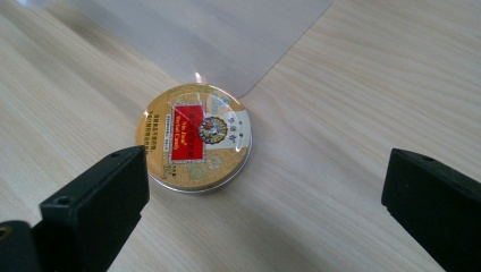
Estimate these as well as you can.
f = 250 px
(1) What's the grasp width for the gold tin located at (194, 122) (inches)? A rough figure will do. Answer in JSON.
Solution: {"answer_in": 3}
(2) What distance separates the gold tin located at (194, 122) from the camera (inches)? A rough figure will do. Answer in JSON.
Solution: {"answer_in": 6}
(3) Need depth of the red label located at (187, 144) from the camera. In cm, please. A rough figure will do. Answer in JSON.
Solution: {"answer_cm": 15}
